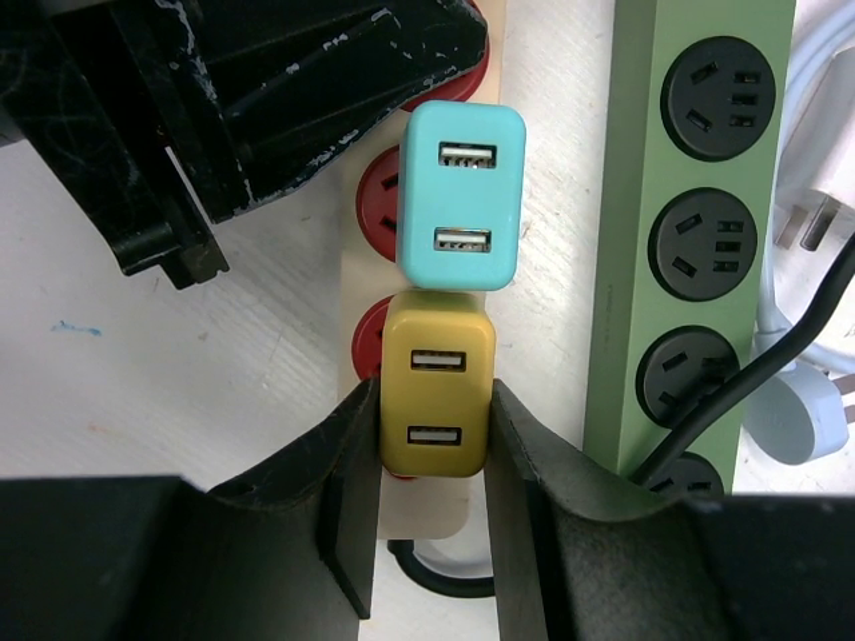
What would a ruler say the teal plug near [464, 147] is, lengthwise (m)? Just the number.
0.039
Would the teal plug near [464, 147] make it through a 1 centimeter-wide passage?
no
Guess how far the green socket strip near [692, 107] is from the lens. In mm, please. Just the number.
160
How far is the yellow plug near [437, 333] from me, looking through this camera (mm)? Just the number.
120
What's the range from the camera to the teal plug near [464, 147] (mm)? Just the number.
110
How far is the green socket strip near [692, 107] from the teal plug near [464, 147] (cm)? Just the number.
9.3
